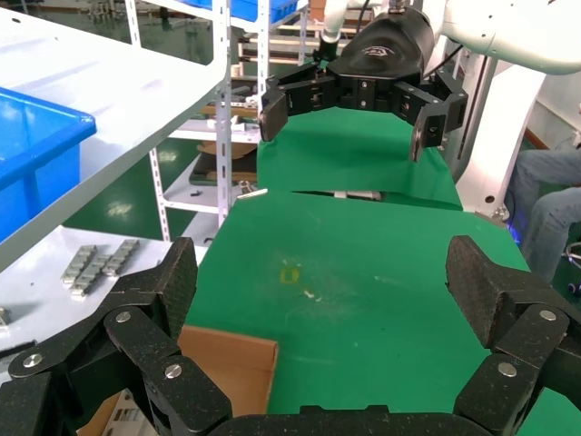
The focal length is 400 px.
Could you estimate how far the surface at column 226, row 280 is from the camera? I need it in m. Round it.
0.68
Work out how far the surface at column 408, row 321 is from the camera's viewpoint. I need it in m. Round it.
0.62
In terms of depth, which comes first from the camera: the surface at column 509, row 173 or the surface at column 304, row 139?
surface at column 304, row 139
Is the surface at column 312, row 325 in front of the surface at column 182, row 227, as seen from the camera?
Yes.
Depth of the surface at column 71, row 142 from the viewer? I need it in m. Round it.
0.33
